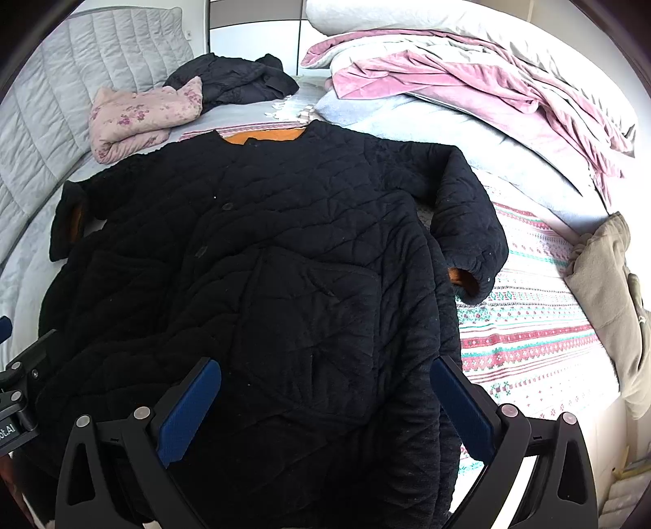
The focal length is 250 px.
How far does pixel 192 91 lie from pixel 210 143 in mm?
283

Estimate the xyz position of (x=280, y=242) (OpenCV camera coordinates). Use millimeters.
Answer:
(-56, -45, 303)

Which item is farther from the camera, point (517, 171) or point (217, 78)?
point (217, 78)

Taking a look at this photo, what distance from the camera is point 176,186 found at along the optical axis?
0.344 meters

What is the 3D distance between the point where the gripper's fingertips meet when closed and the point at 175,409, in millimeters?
83

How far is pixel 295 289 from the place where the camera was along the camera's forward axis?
0.266 m

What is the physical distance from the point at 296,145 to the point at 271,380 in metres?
0.430

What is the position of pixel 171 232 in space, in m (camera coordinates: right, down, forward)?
(-0.212, -0.063, 0.294)

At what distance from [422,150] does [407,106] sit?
105 mm

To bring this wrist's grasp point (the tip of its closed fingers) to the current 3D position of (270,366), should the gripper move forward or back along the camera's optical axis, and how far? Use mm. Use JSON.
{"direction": "forward", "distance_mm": 75}

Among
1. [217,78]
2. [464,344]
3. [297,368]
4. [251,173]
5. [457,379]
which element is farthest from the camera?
[217,78]

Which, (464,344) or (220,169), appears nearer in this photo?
(464,344)

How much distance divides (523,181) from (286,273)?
1.712 feet

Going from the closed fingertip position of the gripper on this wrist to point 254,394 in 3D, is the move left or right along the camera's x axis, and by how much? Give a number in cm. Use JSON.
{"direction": "left", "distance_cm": 6.1}

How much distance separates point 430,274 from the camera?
288 mm

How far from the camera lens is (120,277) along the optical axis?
23.8 centimetres

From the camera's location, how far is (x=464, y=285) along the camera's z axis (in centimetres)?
32.2

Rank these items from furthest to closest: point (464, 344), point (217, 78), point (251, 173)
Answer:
1. point (217, 78)
2. point (251, 173)
3. point (464, 344)

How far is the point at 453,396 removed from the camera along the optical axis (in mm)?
86

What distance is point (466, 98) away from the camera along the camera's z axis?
1.073 feet

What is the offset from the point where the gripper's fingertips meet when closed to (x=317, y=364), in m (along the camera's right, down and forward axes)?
(-0.009, 0.042, 0.091)

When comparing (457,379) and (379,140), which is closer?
(457,379)

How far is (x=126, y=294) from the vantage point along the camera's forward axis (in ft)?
0.753

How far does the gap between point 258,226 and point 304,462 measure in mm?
272

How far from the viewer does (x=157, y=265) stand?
0.865ft

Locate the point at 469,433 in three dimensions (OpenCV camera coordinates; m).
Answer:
(0.053, 0.056, 0.068)

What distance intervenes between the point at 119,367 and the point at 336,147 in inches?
19.99
